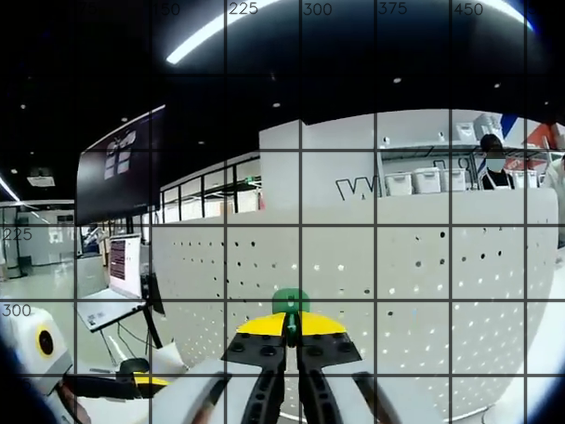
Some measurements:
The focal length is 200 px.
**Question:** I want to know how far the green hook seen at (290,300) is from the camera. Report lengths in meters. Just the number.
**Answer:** 0.118

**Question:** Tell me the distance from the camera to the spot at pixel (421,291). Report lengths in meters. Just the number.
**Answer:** 0.144

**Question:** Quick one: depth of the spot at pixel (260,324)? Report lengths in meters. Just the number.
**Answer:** 0.085

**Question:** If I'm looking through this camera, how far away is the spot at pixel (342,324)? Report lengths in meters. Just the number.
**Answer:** 0.180

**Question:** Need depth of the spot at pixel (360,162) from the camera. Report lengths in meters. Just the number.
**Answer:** 2.475

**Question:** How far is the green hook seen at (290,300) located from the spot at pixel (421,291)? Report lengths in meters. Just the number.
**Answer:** 0.133

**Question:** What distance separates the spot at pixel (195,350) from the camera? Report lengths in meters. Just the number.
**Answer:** 0.308

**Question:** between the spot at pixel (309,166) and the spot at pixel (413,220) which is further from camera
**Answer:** spot at pixel (309,166)

